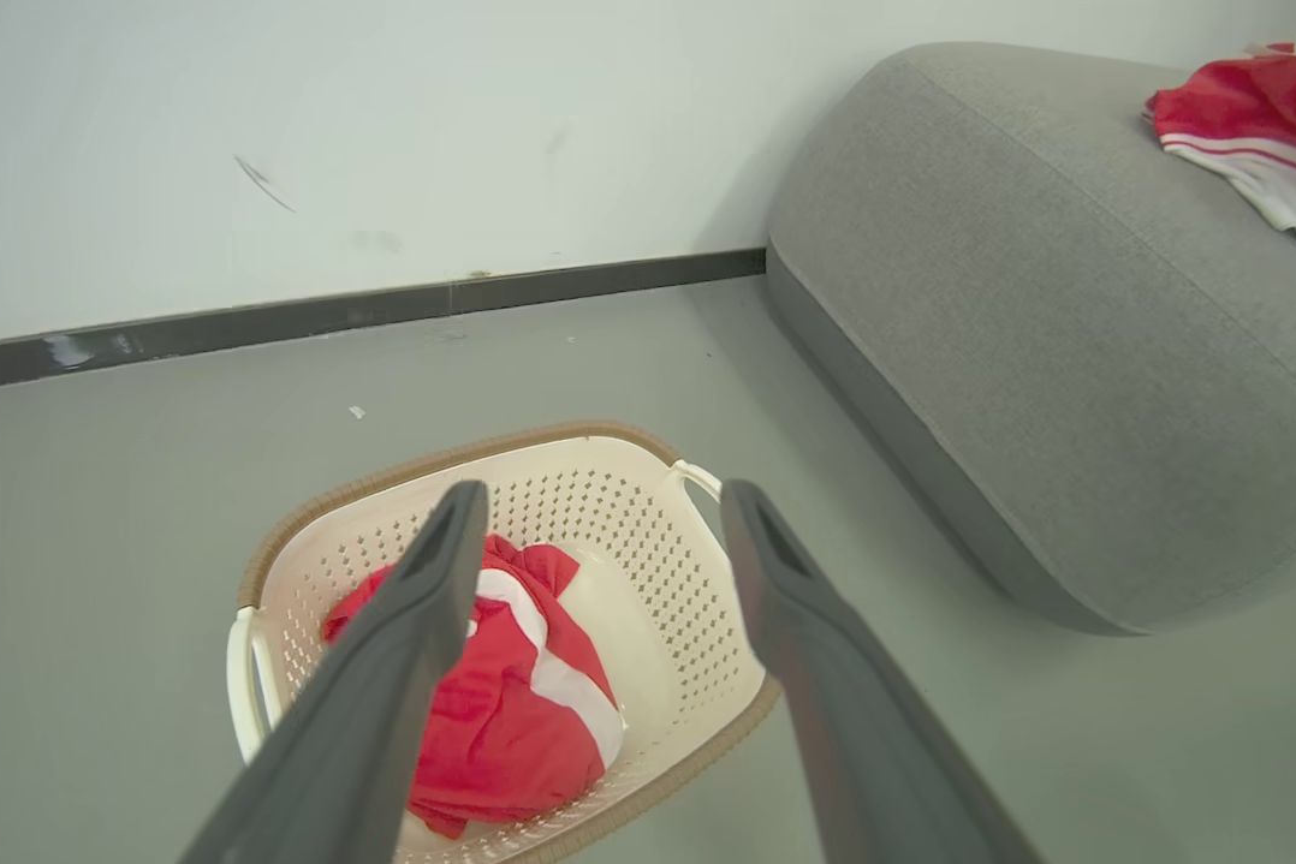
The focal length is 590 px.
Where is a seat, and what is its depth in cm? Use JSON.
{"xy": [1027, 299], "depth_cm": 45.4}
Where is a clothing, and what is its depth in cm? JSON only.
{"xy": [519, 709], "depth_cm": 39.5}
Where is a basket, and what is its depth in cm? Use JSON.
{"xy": [452, 463], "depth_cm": 37.9}
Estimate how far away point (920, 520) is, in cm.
63.6
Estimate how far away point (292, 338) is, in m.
0.60
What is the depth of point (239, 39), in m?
0.39
